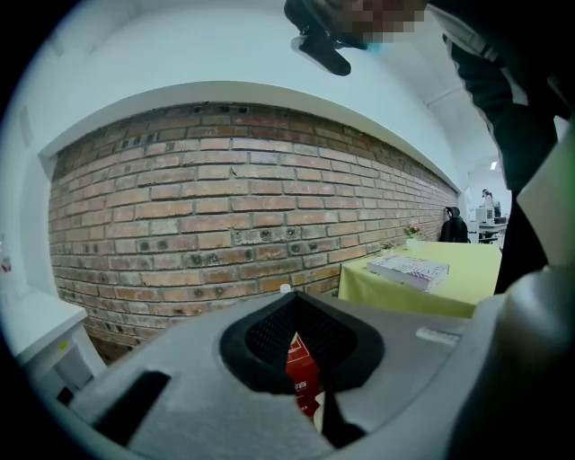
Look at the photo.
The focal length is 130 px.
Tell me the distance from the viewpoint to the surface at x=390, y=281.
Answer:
34.1 centimetres.
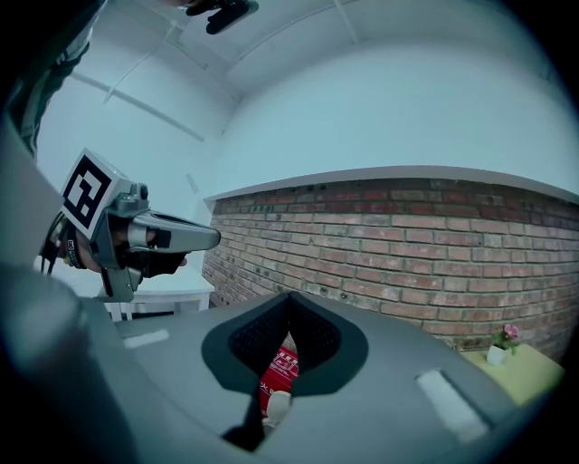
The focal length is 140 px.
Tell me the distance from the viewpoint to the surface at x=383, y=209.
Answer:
51.6 centimetres.
